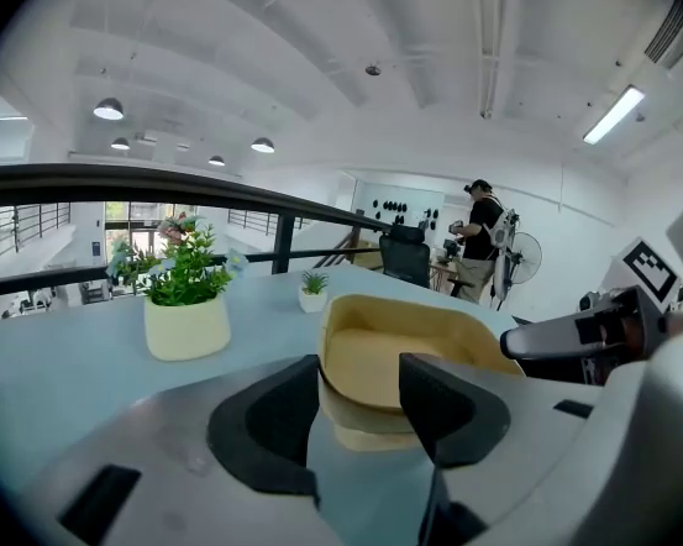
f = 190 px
How far off is the spot at pixel (404, 182) from the spot at pixel (267, 278)? (in metres) Just the number. Answer: 5.02
How far off is the spot at pixel (420, 386) from the spot at pixel (340, 96)? (in metres) Just the number. Answer: 4.72
How far off is the spot at pixel (215, 257) from the spot at pixel (297, 147)? (in metres) Just the number. Answer: 5.09
Which is at a greater distance from the camera, the spot at pixel (404, 182) or the spot at pixel (215, 257)? Answer: spot at pixel (404, 182)
When you look at this photo, can you tell me which of the two, the spot at pixel (297, 147) or the spot at pixel (267, 278), is positioned farther away from the camera that took it? Answer: spot at pixel (297, 147)
Determine whether the spot at pixel (420, 386) is located at a distance greater than 0.03 meters from the camera. Write 1 for yes and 0 for no. Answer: 1
Depth of the spot at pixel (340, 96) from the viewer? (in metres) Just the number. Answer: 2.99
